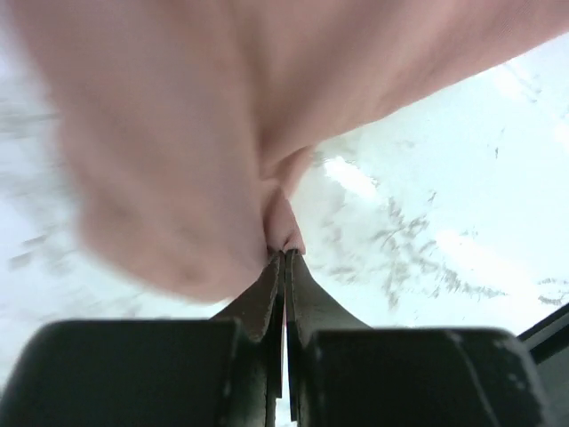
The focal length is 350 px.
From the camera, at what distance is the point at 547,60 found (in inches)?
6.03

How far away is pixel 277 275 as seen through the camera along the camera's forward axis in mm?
112

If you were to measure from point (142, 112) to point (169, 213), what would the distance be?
0.178 ft

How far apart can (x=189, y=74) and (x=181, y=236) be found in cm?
8.7

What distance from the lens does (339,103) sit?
14.9cm

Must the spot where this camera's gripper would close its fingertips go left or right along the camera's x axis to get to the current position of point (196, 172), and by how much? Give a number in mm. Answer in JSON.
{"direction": "left", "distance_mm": 44}

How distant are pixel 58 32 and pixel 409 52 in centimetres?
14.4

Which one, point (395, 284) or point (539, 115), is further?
point (395, 284)

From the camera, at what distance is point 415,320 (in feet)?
0.778

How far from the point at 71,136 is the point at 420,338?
189 mm

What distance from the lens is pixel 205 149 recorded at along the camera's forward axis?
0.166 meters

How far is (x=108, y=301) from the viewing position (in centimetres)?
22.9

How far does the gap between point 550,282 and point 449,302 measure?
63 mm

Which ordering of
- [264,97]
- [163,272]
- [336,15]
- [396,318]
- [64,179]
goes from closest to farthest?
1. [336,15]
2. [264,97]
3. [64,179]
4. [163,272]
5. [396,318]

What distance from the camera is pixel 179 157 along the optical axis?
169mm

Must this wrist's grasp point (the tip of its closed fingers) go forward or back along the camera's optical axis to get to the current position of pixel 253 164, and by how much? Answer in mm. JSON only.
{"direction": "forward", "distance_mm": 21}

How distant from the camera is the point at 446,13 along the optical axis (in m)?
0.132

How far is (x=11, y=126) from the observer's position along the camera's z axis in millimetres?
169

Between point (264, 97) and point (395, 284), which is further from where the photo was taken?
point (395, 284)

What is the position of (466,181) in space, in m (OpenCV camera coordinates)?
(0.094, -0.018, 0.183)

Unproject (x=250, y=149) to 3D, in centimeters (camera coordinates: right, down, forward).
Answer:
(-1.9, -3.1, 16.6)

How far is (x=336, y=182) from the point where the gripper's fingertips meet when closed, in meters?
0.056

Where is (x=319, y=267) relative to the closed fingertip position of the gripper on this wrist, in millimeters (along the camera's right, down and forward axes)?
(20, 13, 64)

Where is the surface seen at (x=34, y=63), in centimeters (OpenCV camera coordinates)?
(-11.3, -6.7, 15.2)

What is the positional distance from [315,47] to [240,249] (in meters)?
0.108

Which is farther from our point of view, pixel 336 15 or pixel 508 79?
pixel 508 79

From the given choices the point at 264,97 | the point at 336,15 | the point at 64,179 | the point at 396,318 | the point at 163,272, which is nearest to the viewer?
the point at 336,15
